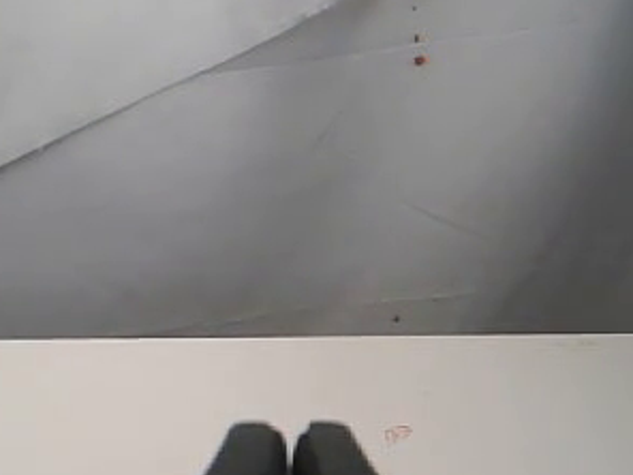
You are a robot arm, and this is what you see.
The scene depth at point <97, 75> is 34.2in.
The scene depth at point <569, 206> is 36.6in.
The scene depth at point <67, 420> is 23.9in.
